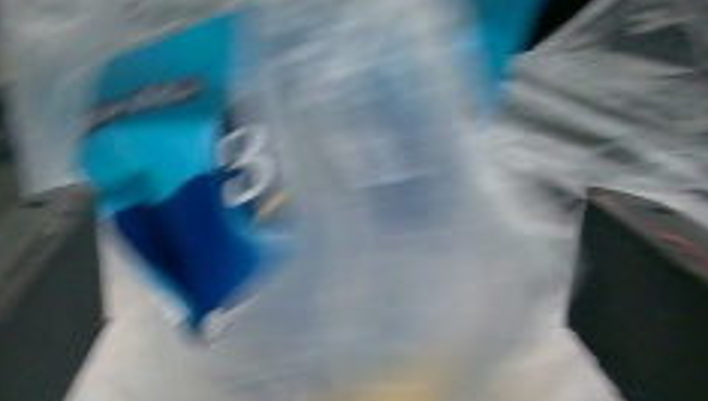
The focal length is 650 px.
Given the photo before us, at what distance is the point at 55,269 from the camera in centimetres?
7.3

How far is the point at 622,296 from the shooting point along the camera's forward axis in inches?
3.62

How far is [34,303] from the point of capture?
0.068 metres

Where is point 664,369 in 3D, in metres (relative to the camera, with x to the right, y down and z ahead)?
(0.037, 0.020, 0.084)

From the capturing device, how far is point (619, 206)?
9.6 cm

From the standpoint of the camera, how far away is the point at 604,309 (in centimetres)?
9.6

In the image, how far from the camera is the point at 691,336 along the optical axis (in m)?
0.080

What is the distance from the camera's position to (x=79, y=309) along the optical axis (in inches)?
3.23

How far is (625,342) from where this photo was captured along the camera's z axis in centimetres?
9.2

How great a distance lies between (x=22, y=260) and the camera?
6.9cm
